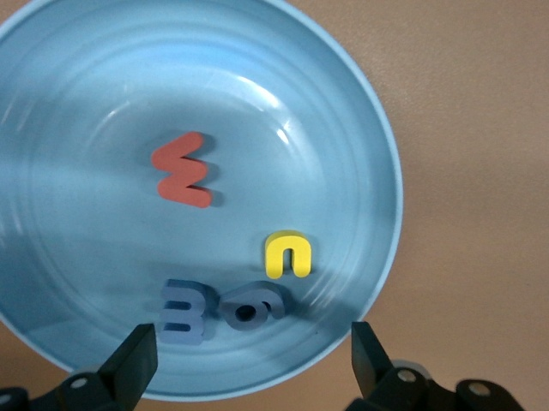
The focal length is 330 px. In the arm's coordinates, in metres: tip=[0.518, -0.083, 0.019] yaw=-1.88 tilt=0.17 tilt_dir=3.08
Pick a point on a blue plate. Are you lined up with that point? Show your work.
Blue plate: at (105, 79)
Going straight down, the gripper lands at: (254, 310)
Error right in the image ~ -0.062 m
Error up in the image ~ 0.118 m
Image right, in the arm's axes = (cos(yaw), sin(yaw)) = (cos(-1.88), sin(-1.88)) = (-0.304, -0.953)
Image up, in the arm's axes = (-sin(yaw), cos(yaw)) = (0.953, -0.304)
Move = error right * image right + error up * image up = -0.062 * (-0.304, -0.953) + 0.118 * (0.953, -0.304) = (0.131, 0.023) m
Goal = tip + move = (0.518, -0.083) + (0.131, 0.023) = (0.649, -0.060) m
Distance to move = sqrt(0.131**2 + 0.023**2) = 0.133 m
Lined up (within 0.02 m)? 0.133 >= 0.02, so no
